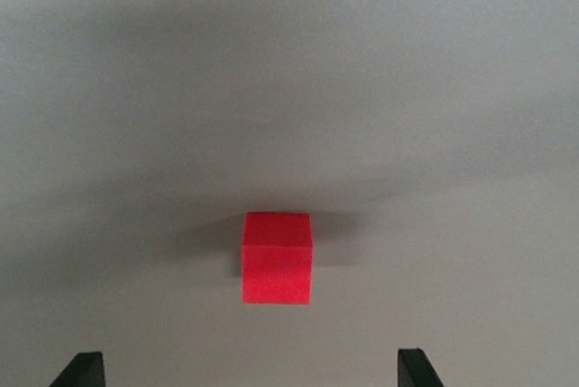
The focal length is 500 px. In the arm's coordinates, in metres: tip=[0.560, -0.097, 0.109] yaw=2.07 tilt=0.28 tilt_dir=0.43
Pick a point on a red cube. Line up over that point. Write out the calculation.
Red cube: at (276, 257)
Where the gripper would land: (265, 213)
Offset right in the picture ≈ 0.006 m
Offset up in the picture ≈ -0.011 m
Picture right, in the arm's axes = (cos(yaw), sin(yaw)) = (cos(2.07), sin(2.07)) = (-0.479, 0.878)
Picture up, in the arm's axes = (-sin(yaw), cos(yaw)) = (-0.878, -0.479)
Move = offset right · picture right + offset up · picture up = 0.006 · (-0.479, 0.878) + (-0.011) · (-0.878, -0.479) = (0.007, 0.011) m
Target = tip + move = (0.560, -0.097) + (0.007, 0.011) = (0.567, -0.086) m
Distance to move = √(0.007² + 0.011²) = 0.013 m
Lined up already (within 0.02 m)? 0.013 < 0.02, so yes
